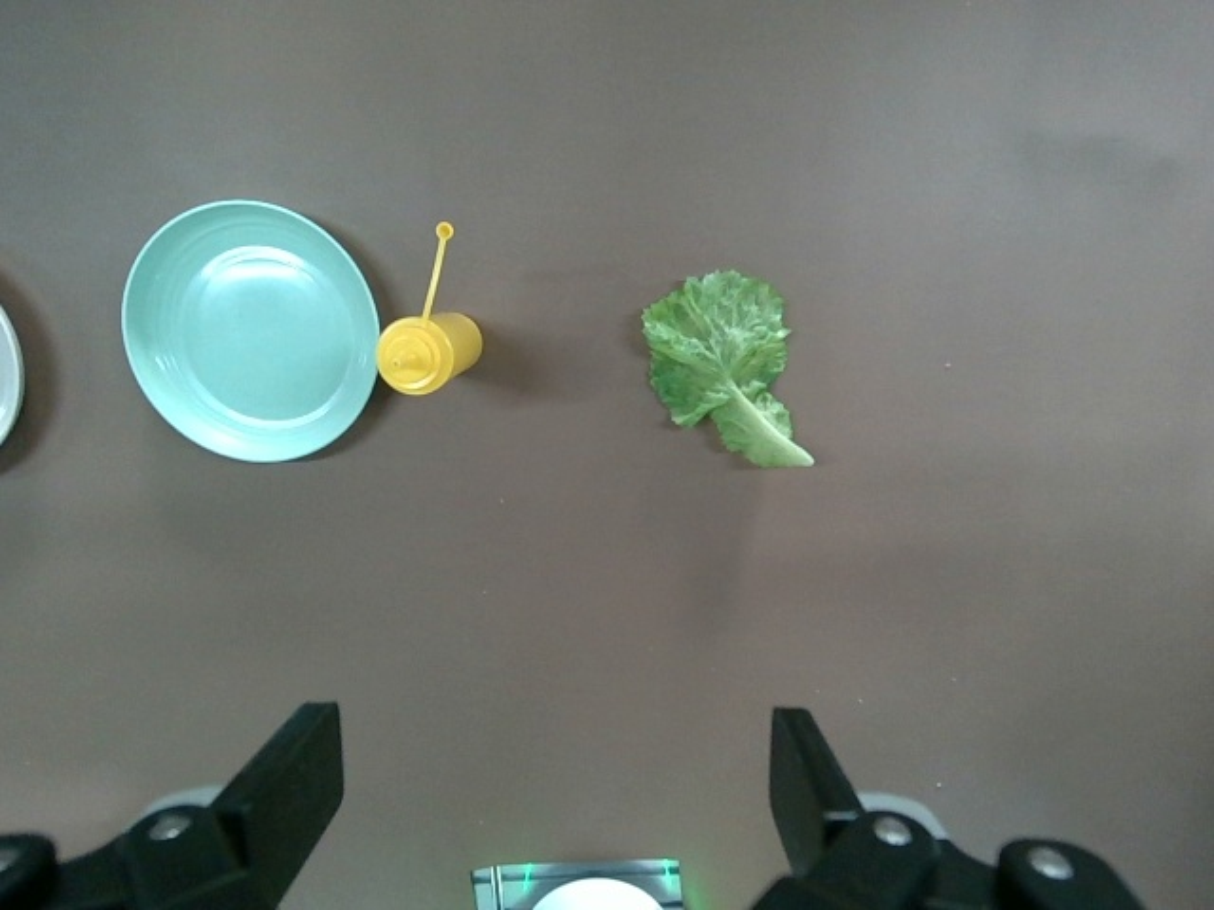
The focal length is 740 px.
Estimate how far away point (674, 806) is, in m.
0.680
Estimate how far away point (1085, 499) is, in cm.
61.6
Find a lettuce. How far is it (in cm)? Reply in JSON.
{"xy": [723, 361], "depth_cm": 57.1}
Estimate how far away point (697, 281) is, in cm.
57.1
